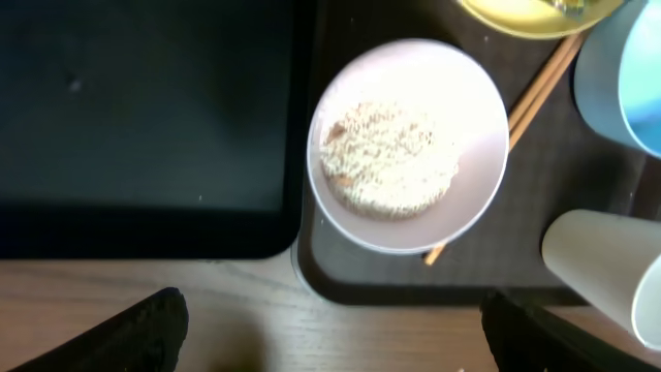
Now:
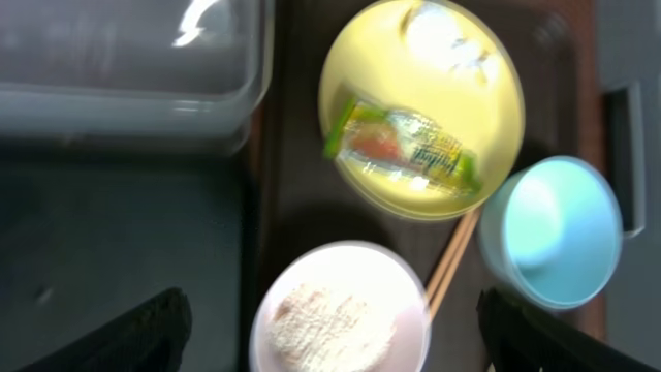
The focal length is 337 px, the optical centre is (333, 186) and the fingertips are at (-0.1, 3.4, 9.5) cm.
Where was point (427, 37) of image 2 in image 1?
out of view
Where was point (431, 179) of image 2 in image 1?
out of view
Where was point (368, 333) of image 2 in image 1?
[429, 166]
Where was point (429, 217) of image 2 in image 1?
[522, 36]
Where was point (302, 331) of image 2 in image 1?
[357, 154]
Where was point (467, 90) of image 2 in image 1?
out of view
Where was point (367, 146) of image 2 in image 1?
out of view
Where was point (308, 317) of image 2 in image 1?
[365, 140]
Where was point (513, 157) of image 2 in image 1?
out of view
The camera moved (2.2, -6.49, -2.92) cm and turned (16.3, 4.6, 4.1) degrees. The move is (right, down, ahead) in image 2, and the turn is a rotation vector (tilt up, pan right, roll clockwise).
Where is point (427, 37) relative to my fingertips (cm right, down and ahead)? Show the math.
Same point in image 1: out of view, so can't triangulate
Depth ≈ 28.1 cm
Right of the camera = (x − centre x) × depth / focal length = (427 − 333) × 28.1 / 337 = 7.8 cm
Down from the camera = (y − centre y) × depth / focal length = (37 − 186) × 28.1 / 337 = -12.4 cm
From the fingertips = (right, down, depth) − fingertips = (7.8, -12.4, 28.1) − (-0.1, 3.4, 9.5) = (7.9, -15.8, 18.6) cm
Between the fingers? no
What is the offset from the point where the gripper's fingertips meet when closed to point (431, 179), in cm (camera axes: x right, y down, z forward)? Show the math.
Same point in image 1: out of view, so can't triangulate
Depth ≈ 27.9 cm
Right of the camera = (x − centre x) × depth / focal length = (431 − 333) × 27.9 / 337 = 8.1 cm
Down from the camera = (y − centre y) × depth / focal length = (179 − 186) × 27.9 / 337 = -0.6 cm
From the fingertips = (right, down, depth) − fingertips = (8.1, -0.6, 27.9) − (-0.1, 3.4, 9.5) = (8.2, -4.0, 18.4) cm
Between the fingers? no
